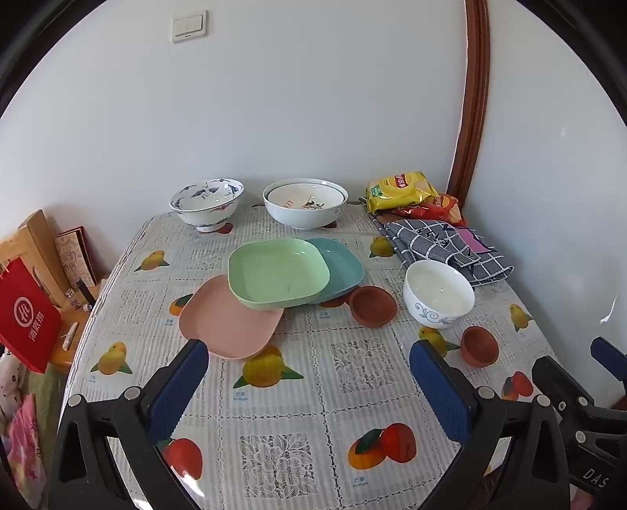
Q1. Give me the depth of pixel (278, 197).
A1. Approx. 57.7 centimetres

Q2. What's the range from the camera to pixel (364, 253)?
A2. Approx. 47.9 centimetres

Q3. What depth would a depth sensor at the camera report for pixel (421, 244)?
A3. Approx. 41.1 centimetres

